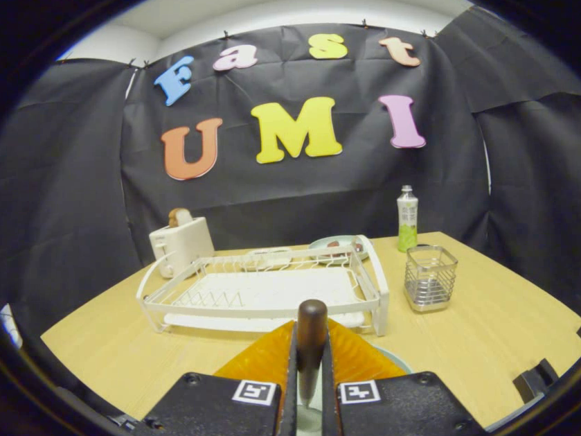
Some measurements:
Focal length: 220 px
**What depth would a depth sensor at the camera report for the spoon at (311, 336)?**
9.6 cm.

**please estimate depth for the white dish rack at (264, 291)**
45.6 cm.

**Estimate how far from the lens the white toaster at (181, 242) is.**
59.1 cm.

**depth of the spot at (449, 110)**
74.5 cm.

